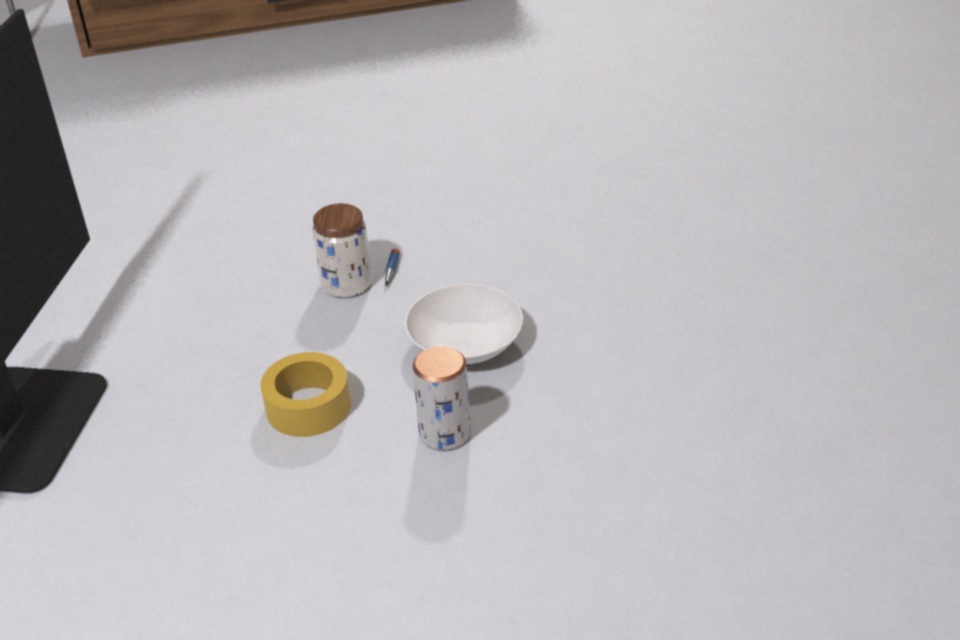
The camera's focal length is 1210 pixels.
Question: I need the actual distance from the bowl located at (465,320) to the jar located at (342,250), not the on-screen one.
Answer: around 20 cm

Question: depth check: the can located at (442,397) vs the jar located at (342,250), which is farther
Answer: the jar

Question: What distance is the marker located at (391,264) from the camera at?
Answer: around 182 cm

Question: Depth of the surface at (336,253) from the viewer?
Answer: around 173 cm

Question: What depth would a depth sensor at the camera report for the bowl located at (465,320)?
Answer: around 172 cm

Question: distance from camera to the surface at (444,325)?
Answer: around 171 cm

Question: How far are the marker located at (391,264) and the can located at (442,397) from each other?
Answer: around 40 cm

Question: I'd like to know the distance between the surface at (444,325) and the surface at (17,537).
Answer: around 62 cm

